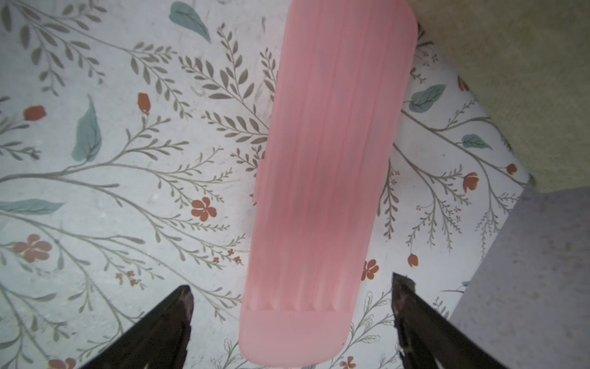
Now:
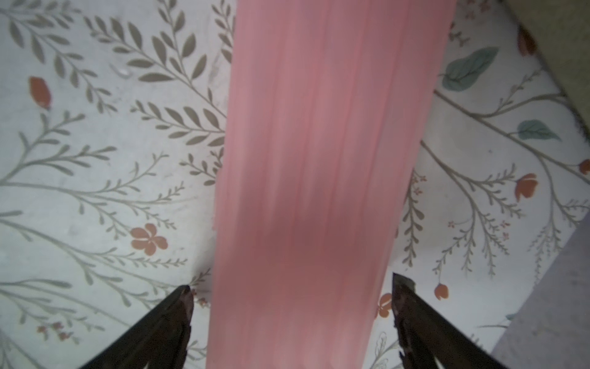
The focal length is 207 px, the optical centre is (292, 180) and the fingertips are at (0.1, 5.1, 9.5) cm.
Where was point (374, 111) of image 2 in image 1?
[363, 124]
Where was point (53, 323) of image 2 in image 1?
[127, 272]
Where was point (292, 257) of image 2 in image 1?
[305, 227]
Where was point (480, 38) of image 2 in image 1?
[433, 78]
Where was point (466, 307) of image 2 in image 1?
[432, 274]
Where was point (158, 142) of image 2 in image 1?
[217, 139]
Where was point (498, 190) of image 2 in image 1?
[451, 184]
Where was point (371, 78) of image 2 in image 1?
[361, 102]
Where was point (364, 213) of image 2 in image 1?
[355, 196]
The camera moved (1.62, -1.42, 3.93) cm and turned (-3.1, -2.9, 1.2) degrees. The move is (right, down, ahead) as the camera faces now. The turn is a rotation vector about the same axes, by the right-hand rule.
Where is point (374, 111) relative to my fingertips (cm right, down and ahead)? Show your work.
Match in image 1: (363, 124)
Lens distortion: small
Without the rotation = (363, 124) rotated by (3.1, 2.9, -1.2) degrees = (375, 109)
Shift in y = 109 - 111 = -2 px, too small to triangulate
Depth by eye ≈ 9.5 cm
Right of the camera ≈ 3.8 cm
Down from the camera ≈ -3.0 cm
Offset = (right, down, depth) - fingertips = (3.8, -3.0, 9.5) - (0.1, 5.1, 9.5) = (3.7, -8.1, 0.0) cm
Is that point where the fingertips would close? no
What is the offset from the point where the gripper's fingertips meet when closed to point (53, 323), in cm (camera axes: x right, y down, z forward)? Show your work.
Match in image 1: (127, 272)
Lens distortion: small
Without the rotation = (127, 272) rotated by (3.1, 2.9, -1.2) degrees = (149, 259)
Shift in x = 149 - 53 = 96 px
Pixels from centre = 149 - 292 = -143 px
Depth = (focal length * move right - pixels from centre * move ahead) / shift = (207 * 1.62 - (-143) * 3.93) / 96 = (335.34 - (-561.99)) / 96 = 897.33 / 96 = 9.3 cm
Right of the camera ≈ -10.8 cm
Down from the camera ≈ 6.1 cm
Offset = (right, down, depth) - fingertips = (-10.8, 6.1, 9.3) - (0.1, 5.1, 9.5) = (-10.9, 1.0, -0.2) cm
Is that point where the fingertips would close? no
